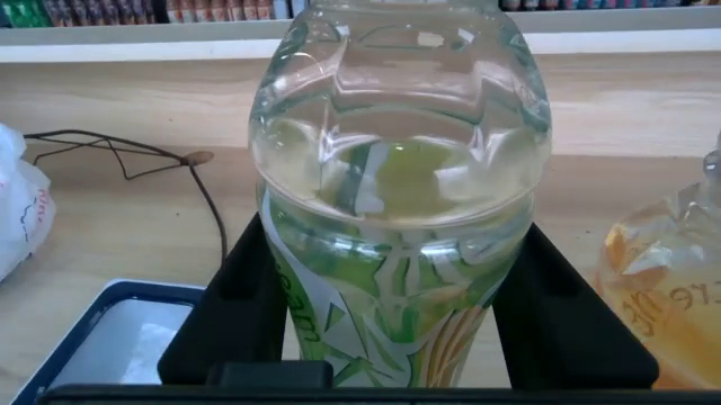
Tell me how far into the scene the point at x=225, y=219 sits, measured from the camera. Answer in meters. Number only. 0.419
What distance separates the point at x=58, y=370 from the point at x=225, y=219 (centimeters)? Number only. 22.5
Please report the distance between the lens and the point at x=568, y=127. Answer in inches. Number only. 17.9
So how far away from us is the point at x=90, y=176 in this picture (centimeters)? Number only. 52.3
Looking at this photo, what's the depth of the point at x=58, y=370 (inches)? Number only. 8.1
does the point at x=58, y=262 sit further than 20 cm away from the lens yes
